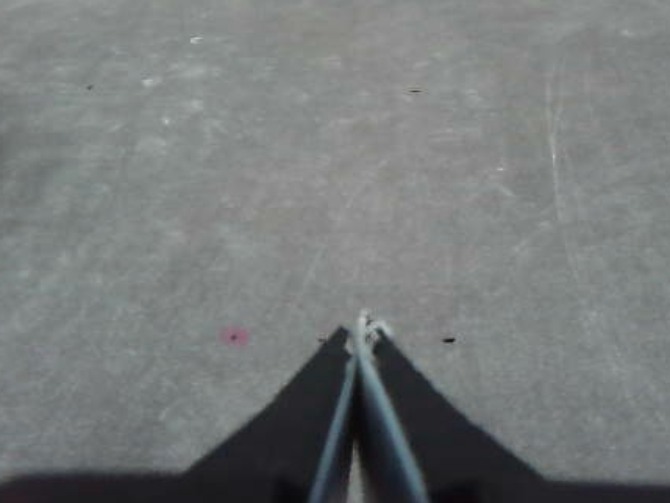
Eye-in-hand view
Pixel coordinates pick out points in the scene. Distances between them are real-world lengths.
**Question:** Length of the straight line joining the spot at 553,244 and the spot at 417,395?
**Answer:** Around 0.27 meters.

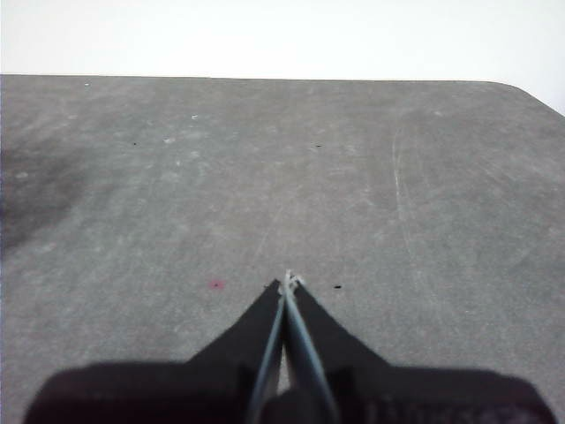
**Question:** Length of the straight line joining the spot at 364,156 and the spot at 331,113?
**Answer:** Around 0.14 meters.

